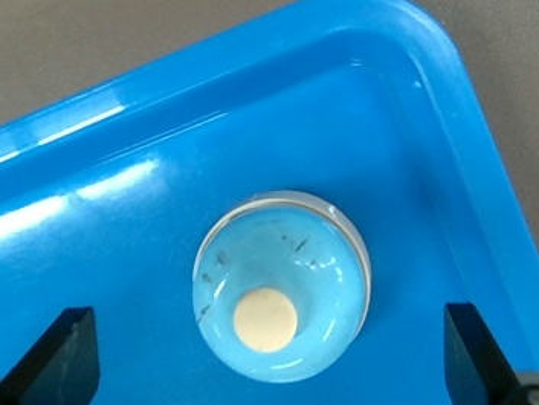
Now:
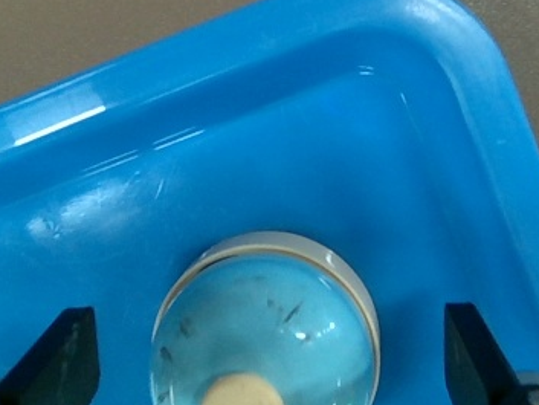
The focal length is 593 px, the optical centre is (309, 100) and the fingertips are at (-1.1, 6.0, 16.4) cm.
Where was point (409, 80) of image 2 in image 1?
[392, 71]
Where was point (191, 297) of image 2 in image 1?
[225, 236]
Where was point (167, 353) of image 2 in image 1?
[207, 278]
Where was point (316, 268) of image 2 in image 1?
[320, 216]
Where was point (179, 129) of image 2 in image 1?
[205, 113]
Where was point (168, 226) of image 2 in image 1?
[203, 188]
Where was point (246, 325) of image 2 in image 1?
[267, 254]
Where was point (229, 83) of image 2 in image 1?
[247, 75]
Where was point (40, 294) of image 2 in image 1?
[103, 242]
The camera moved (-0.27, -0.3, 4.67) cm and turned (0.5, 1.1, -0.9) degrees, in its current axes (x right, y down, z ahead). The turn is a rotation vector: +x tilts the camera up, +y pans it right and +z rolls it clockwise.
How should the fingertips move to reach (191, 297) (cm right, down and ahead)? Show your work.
Match in image 1: (225, 236)
Lens distortion: small
Corrected for the turn = (225, 236) rotated by (-0.5, -1.1, 0.9) degrees = (211, 240)
Shift in y = 240 - 297 = -57 px
Pixels from centre = 240 - 100 = 140 px
Depth = (focal length · move down - pixels from centre · move ahead) / shift = (593 · (-0.3) - 140 · 4.67) / (-57) = (-177.9 - 653.8) / (-57) = -831.7 / (-57) = 14.6 cm
Right of the camera = (x - centre x) · depth / focal length = (191 - 309) · 14.6 / 593 = -2.9 cm
Down from the camera = (y - centre y) · depth / focal length = (297 - 100) · 14.6 / 593 = 4.9 cm
Offset = (right, down, depth) - fingertips = (-2.9, 4.9, 14.6) - (-1.1, 6.0, 16.4) = (-1.8, -1.1, -1.8) cm
Between the fingers? maybe
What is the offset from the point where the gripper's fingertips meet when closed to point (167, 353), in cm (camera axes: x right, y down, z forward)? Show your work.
Match in image 1: (207, 278)
Lens distortion: small
Corrected for the turn = (207, 278) rotated by (-0.5, -1.1, 0.9) degrees = (192, 283)
Shift in y = 283 - 353 = -70 px
Pixels from centre = 283 - 100 = 183 px
Depth = (focal length · move down - pixels from centre · move ahead) / shift = (593 · (-0.3) - 183 · 4.67) / (-70) = (-177.9 - 854.61) / (-70) = -1032.51 / (-70) = 14.8 cm
Right of the camera = (x - centre x) · depth / focal length = (167 - 309) · 14.8 / 593 = -3.5 cm
Down from the camera = (y - centre y) · depth / focal length = (353 - 100) · 14.8 / 593 = 6.3 cm
Offset = (right, down, depth) - fingertips = (-3.5, 6.3, 14.8) - (-1.1, 6.0, 16.4) = (-2.4, 0.3, -1.6) cm
Between the fingers? maybe
